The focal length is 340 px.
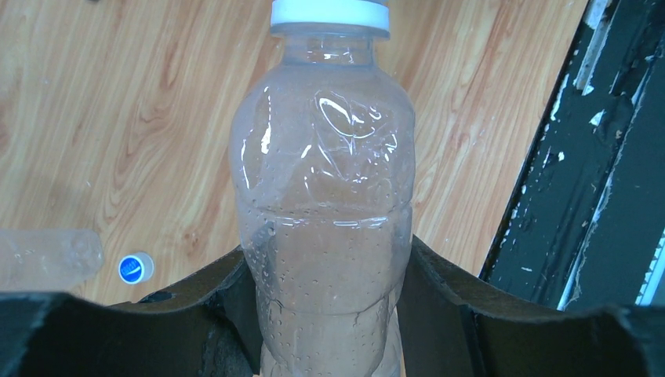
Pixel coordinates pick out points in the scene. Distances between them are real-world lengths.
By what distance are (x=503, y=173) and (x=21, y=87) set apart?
52.1 centimetres

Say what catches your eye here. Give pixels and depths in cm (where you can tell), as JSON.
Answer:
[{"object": "white cap", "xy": [330, 16], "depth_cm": 7.5}, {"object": "clear bottle", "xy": [321, 181]}]

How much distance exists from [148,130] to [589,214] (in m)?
0.432

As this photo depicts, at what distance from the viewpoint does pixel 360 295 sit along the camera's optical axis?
8.2cm

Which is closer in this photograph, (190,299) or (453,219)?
(190,299)

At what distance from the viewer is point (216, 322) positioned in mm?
73

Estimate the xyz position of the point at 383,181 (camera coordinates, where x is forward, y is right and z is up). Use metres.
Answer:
(0.078, 0.010, 0.002)

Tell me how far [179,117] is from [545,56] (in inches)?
14.03

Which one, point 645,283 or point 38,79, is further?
point 38,79

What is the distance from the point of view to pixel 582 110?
0.973ft

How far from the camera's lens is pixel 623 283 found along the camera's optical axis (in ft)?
0.940

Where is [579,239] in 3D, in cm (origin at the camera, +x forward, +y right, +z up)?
(29.4, 21.1, -4.2)

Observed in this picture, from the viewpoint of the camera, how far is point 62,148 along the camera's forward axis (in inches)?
14.55

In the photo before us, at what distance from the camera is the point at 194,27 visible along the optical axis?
349 mm

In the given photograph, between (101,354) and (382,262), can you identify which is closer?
(101,354)

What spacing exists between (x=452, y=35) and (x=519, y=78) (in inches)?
2.84

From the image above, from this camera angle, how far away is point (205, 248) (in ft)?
1.129

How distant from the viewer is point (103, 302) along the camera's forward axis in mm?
360
